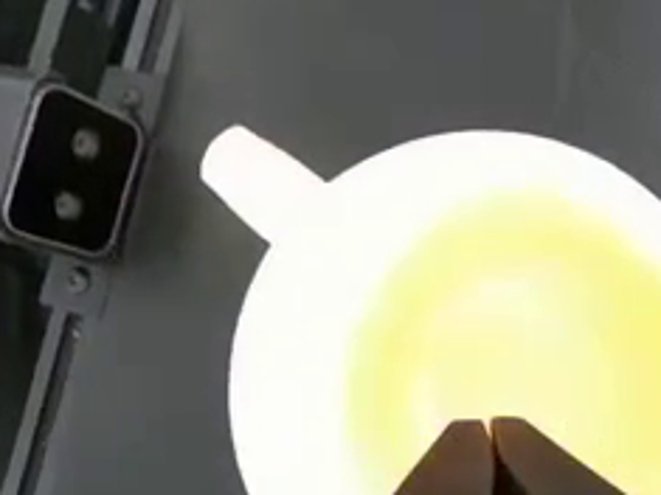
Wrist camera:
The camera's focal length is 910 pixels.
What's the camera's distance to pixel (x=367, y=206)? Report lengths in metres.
0.159 m
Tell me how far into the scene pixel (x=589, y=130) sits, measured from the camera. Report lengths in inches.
9.5 in
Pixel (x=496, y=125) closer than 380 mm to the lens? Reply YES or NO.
YES
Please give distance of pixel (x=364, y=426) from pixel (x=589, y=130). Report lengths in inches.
4.7 in
